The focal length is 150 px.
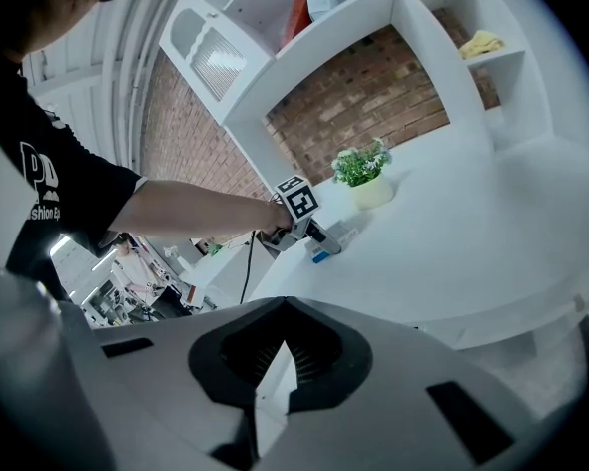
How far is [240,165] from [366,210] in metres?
0.852

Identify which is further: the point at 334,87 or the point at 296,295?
the point at 334,87

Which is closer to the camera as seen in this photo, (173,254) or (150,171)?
(173,254)

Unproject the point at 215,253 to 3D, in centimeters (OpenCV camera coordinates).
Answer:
(-79.3, 19.3, 140.6)

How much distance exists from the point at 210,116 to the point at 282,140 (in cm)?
56.7

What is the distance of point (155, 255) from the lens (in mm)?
1701

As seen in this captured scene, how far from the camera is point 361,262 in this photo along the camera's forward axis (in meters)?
0.287

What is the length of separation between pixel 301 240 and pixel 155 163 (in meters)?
2.164

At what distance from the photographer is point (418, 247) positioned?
0.226 metres

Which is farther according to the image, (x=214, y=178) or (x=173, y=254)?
(x=173, y=254)

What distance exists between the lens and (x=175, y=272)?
1789mm

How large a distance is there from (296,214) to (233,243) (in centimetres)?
112.8

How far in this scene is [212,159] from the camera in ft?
3.179

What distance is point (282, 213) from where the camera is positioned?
0.993 feet

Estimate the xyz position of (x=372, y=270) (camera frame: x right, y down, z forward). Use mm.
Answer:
(141, 65, 256)

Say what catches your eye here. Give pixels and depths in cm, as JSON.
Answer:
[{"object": "packet", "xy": [321, 253], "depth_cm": 36.3}]

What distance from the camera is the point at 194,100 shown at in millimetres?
687

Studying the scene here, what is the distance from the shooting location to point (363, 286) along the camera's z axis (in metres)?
0.243
